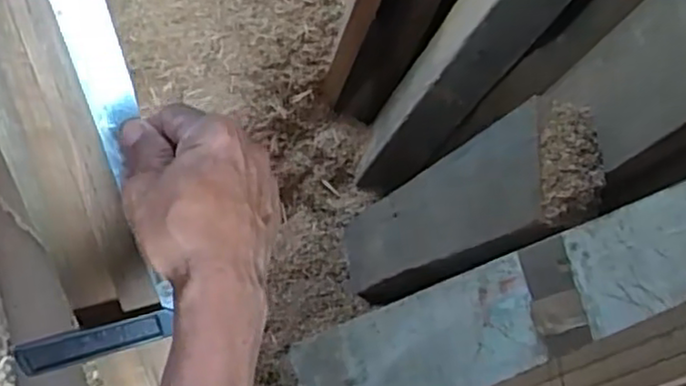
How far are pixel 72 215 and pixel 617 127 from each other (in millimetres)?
463

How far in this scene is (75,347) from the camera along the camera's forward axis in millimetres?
477

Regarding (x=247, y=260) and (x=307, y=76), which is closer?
(x=247, y=260)

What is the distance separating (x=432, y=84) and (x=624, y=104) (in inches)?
12.60

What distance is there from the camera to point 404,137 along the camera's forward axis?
98.7 cm

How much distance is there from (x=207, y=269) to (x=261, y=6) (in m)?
0.899

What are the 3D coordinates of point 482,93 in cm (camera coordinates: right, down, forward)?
(18.2, -13.0, 87.6)

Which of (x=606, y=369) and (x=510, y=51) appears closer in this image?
(x=606, y=369)

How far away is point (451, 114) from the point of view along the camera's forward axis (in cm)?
91.3

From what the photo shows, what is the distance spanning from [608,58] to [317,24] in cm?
56.7

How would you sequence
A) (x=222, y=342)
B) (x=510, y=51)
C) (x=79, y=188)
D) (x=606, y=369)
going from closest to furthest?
1. (x=222, y=342)
2. (x=606, y=369)
3. (x=79, y=188)
4. (x=510, y=51)

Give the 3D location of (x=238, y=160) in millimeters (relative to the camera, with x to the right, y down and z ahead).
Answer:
(-59, -18, 377)

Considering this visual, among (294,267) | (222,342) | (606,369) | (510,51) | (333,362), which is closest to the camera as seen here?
(222,342)

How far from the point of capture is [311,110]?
3.735ft

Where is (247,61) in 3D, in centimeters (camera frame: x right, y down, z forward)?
(-16.8, -23.0, 117.4)

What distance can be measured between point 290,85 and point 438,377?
23.22 inches

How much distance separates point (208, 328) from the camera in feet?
1.089

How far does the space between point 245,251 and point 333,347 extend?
22.78 inches

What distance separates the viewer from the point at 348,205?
1.113 m

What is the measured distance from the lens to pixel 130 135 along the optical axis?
404 millimetres

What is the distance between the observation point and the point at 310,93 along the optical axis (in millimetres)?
1129

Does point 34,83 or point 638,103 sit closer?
point 34,83

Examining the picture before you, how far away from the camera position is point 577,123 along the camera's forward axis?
0.626 m
